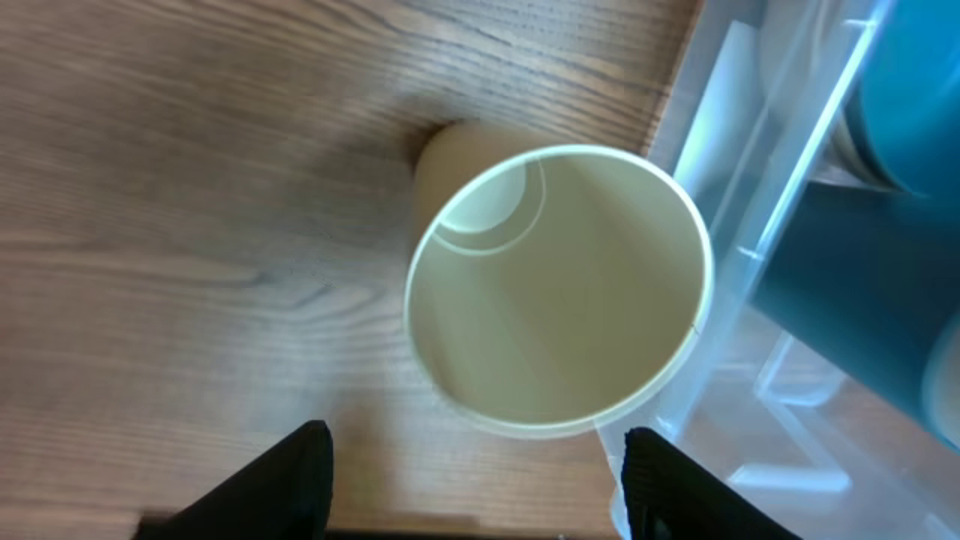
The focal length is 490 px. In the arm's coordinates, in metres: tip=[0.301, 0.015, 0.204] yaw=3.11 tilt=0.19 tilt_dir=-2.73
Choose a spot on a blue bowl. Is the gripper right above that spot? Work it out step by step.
Blue bowl: pixel (905, 104)
Going straight down, the gripper lands at: (419, 199)
Offset right in the picture: about 0.276 m
Offset up in the picture: about 0.057 m
Picture right, in the arm's axes = (cos(yaw), sin(yaw)) = (cos(3.11), sin(3.11)) = (-1.000, 0.032)
Picture up, in the arm's axes = (-sin(yaw), cos(yaw)) = (-0.032, -1.000)
Move = offset right * picture right + offset up * picture up = 0.276 * (-1.000, 0.032) + 0.057 * (-0.032, -1.000) = (-0.278, -0.048) m
New position = tip + move = (0.301, 0.015) + (-0.278, -0.048) = (0.023, -0.033) m
Length of the move = sqrt((-0.278)^2 + (-0.048)^2) = 0.282 m
Lined up (within 0.02 m)? 0.282 >= 0.02, so no
